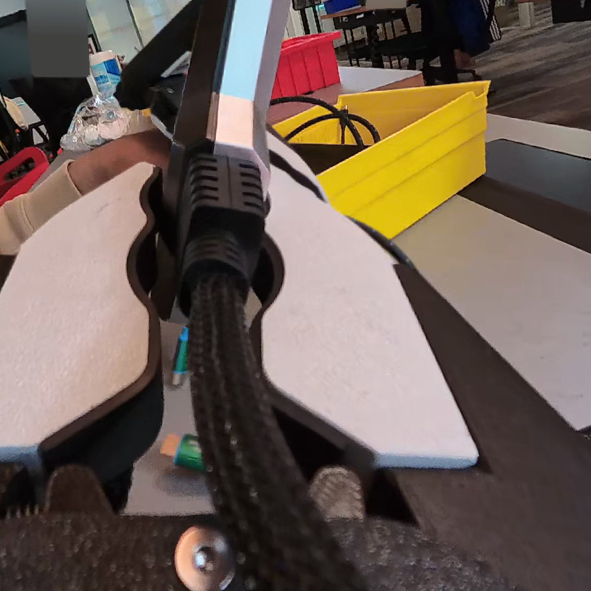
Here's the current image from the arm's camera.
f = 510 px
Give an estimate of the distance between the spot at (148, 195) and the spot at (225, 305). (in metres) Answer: Straight line: 0.044 metres.
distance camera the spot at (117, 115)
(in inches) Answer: 45.3 inches, roughly.
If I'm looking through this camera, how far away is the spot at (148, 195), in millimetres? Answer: Approximately 108 millimetres.
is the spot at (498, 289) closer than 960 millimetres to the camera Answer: yes
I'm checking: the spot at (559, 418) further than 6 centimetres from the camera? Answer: yes
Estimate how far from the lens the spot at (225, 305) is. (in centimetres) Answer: 7.8 centimetres or so.
